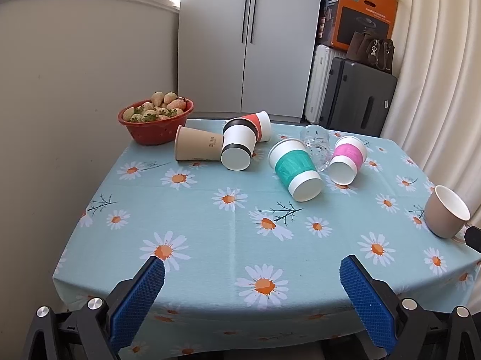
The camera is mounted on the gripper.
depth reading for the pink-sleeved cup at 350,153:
15.4 in
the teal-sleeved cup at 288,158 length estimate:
4.4 in
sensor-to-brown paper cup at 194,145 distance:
15.2 in
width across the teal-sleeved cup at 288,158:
2.4 in
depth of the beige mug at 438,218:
11.8 in
